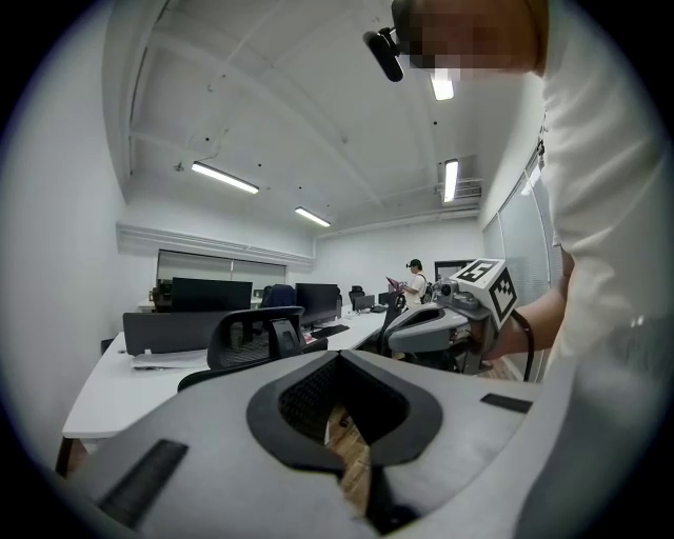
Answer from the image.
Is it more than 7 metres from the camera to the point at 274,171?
No
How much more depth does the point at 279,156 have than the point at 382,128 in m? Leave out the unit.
0.60
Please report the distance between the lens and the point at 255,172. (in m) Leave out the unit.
3.09
